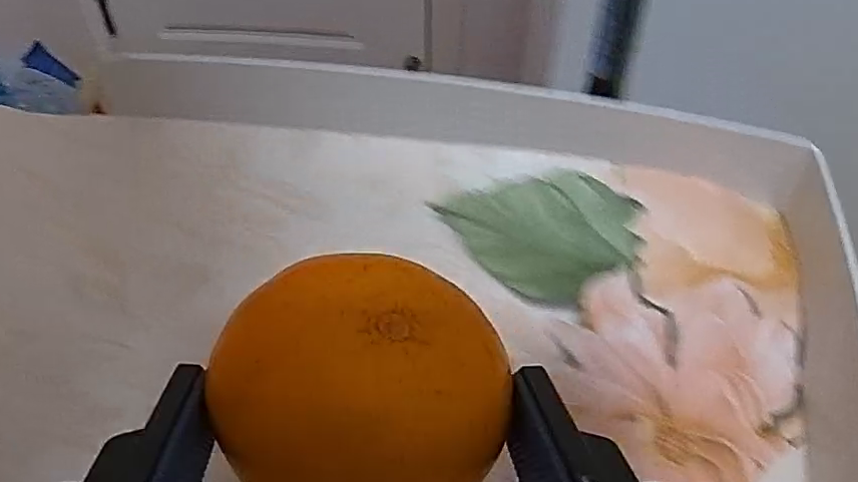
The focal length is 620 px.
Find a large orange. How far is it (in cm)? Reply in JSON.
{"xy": [356, 387], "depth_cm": 9.7}
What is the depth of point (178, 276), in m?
0.198
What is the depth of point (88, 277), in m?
0.200
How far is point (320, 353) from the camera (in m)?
0.100
